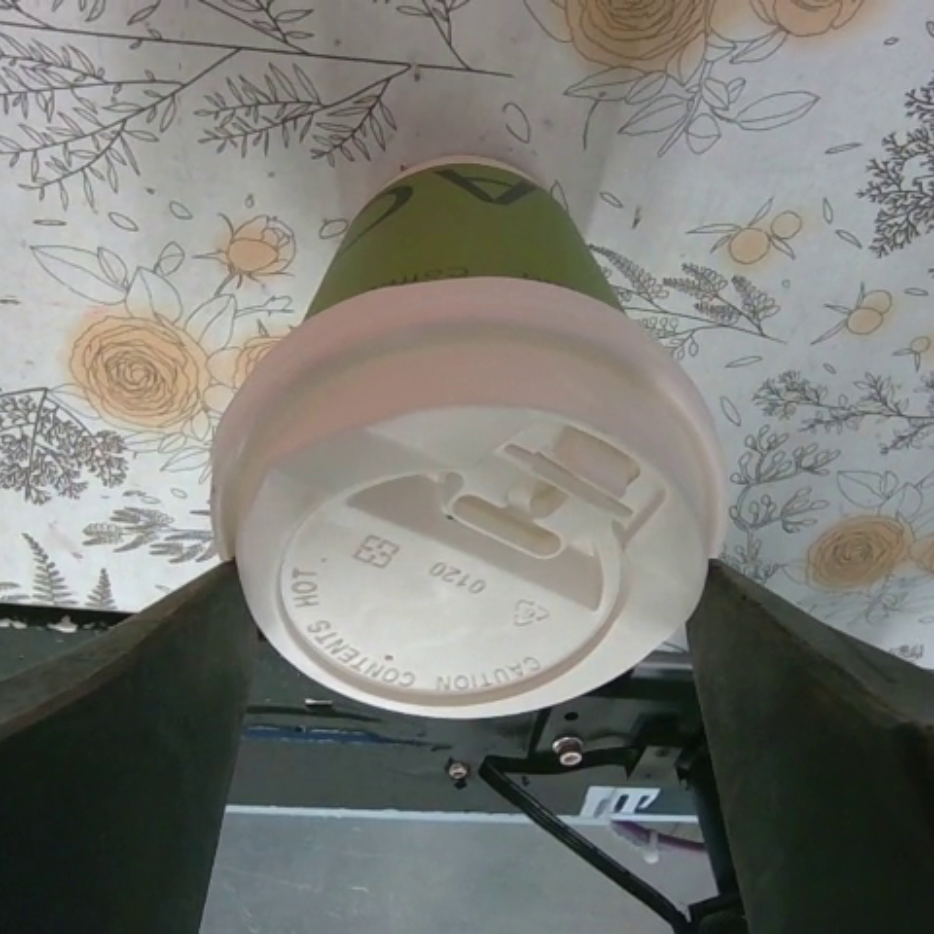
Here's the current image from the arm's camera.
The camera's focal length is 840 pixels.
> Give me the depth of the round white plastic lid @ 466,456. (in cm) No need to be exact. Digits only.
12
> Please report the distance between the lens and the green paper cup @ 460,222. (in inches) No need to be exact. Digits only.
7
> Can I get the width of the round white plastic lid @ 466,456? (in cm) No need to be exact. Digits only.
8
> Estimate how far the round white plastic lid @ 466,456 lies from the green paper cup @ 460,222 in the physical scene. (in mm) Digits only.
65
